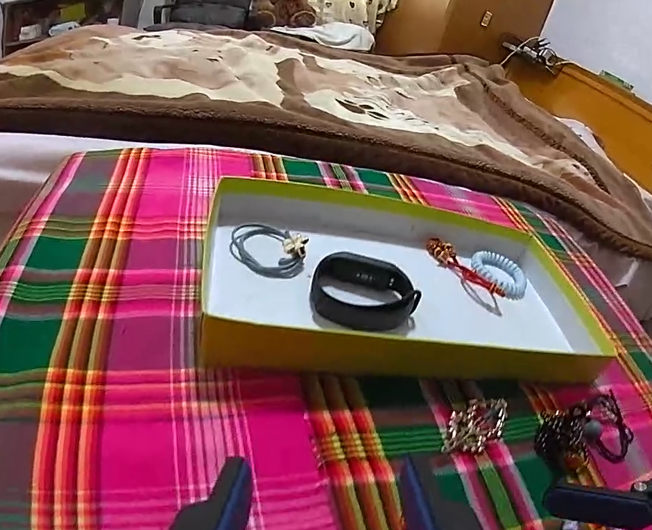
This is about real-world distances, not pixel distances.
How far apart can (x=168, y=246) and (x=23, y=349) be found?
0.390ft

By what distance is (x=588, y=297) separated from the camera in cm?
37.8

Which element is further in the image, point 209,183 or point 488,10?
point 488,10

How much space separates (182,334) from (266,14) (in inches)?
95.76

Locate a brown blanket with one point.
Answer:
[261,89]

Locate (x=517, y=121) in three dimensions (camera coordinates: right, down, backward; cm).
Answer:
(65.2, -52.8, -132.8)

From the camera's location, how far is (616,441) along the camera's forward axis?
0.749 feet

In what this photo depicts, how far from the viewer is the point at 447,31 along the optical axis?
5.921 feet

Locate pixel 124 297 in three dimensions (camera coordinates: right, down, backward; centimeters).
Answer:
(-11.4, 1.4, -22.3)

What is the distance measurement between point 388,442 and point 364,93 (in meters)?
1.098

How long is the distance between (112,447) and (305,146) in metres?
0.477

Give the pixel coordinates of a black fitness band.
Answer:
(365,297)

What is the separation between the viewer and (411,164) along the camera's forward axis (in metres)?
0.600

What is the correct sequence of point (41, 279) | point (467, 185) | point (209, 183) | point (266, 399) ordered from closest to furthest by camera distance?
point (266, 399)
point (41, 279)
point (209, 183)
point (467, 185)

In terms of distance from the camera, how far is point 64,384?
166mm

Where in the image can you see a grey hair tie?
(261, 249)

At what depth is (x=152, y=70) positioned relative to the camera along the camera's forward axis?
32.58 inches

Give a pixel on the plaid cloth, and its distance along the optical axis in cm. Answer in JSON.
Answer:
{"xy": [122, 436], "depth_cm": 15.6}

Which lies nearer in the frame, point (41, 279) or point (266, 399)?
point (266, 399)

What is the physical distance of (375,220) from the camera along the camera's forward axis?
33.6 cm

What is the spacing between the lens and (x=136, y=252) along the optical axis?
0.258 m

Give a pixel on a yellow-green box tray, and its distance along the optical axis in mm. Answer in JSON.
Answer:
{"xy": [399, 360], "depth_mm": 213}
